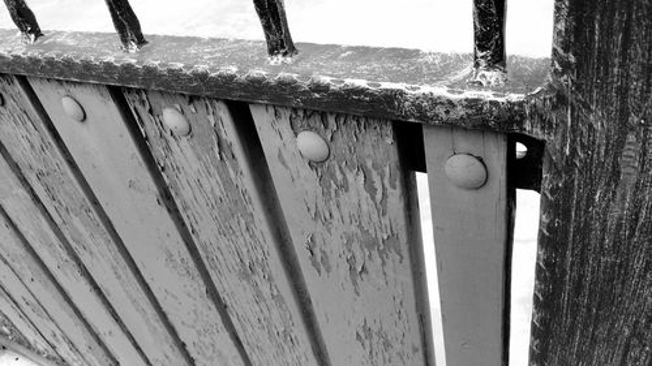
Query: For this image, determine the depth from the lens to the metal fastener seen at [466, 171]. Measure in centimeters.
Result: approximately 51.8 cm
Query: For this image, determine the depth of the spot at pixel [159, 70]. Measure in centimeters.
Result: approximately 56.1 cm
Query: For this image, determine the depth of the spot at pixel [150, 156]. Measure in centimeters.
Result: approximately 63.3 cm
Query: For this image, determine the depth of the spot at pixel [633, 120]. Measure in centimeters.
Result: approximately 46.5 cm
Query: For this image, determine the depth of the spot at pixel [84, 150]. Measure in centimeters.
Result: approximately 65.5 cm
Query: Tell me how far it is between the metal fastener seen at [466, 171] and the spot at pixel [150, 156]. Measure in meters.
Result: approximately 0.235 m
